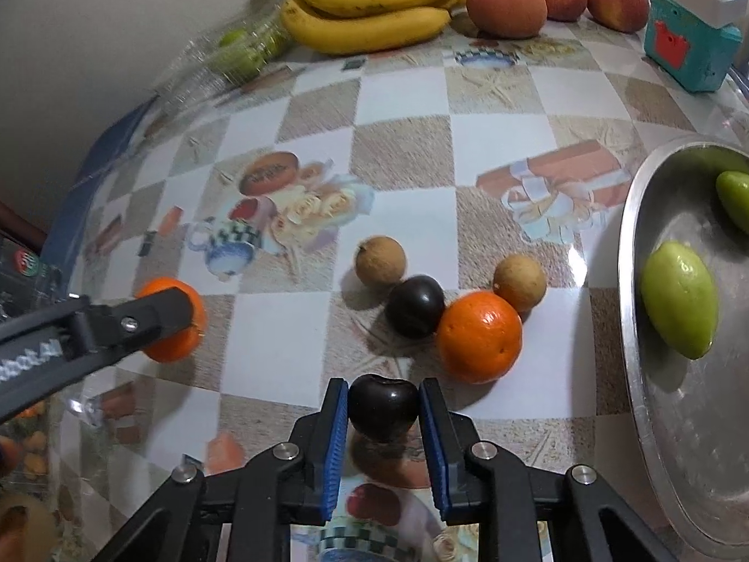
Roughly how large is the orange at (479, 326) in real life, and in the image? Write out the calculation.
Actual span ≈ 3.6 cm
Opposite edges: (479, 291), (479, 383)
Span in the image = 383 - 291 = 92 px
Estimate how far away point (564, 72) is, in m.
0.182
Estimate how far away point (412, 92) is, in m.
0.208
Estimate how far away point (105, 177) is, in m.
0.335
